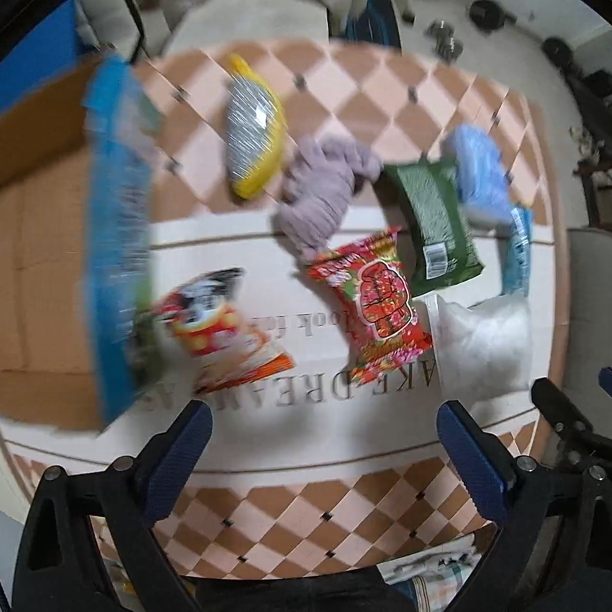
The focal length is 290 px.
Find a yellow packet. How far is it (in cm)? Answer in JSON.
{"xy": [253, 127], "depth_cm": 18.6}
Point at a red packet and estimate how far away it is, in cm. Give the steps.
Location: (373, 301)
Edges: (349, 243), (399, 367)
Span in the image = √((399 − 349)² + (367 − 243)²) = 134 px
Actual span ≈ 11.5 cm
Depth = focal length × actual span ÷ span in the image = 290 × 11.5 ÷ 134 = 24.9 cm
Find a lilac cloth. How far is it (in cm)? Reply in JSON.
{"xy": [321, 193], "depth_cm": 20.6}
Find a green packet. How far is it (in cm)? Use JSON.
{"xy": [434, 226], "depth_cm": 21.8}
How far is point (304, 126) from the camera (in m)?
0.216
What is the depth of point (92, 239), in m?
0.111
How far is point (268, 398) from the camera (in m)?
0.236
